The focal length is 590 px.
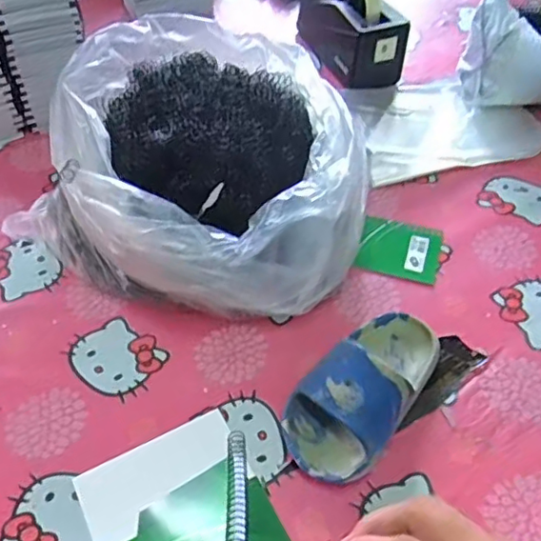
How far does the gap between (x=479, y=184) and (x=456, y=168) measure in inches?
1.35

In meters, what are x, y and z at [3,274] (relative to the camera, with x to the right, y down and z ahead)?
(-0.278, 0.004, 0.601)

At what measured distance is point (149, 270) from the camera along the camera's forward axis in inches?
20.00

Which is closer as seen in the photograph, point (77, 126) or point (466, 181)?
point (77, 126)

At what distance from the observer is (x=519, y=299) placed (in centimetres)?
59.1

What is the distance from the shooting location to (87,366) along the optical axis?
0.533 m

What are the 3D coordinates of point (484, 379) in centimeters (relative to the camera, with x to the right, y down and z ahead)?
(19.0, 9.7, 53.1)

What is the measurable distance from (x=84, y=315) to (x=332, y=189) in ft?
0.882

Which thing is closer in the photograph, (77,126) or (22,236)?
(77,126)

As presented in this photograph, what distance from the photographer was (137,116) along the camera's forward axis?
579 mm

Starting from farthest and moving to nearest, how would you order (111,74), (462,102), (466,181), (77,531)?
(462,102) → (466,181) → (111,74) → (77,531)

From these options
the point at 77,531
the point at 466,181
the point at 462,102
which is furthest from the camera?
the point at 462,102

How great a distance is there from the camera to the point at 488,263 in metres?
0.627

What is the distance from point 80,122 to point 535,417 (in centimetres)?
48.8

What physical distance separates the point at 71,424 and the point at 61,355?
7.4 cm

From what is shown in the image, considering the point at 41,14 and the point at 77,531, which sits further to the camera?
the point at 41,14

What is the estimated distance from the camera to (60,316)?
1.862ft

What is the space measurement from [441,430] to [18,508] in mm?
346

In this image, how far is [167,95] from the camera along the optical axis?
585 millimetres

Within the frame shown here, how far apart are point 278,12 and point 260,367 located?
0.742 meters

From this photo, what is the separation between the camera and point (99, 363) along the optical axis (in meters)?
0.535

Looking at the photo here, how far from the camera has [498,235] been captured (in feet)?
2.145

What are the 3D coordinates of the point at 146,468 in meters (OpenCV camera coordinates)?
(-0.101, 0.160, 0.472)
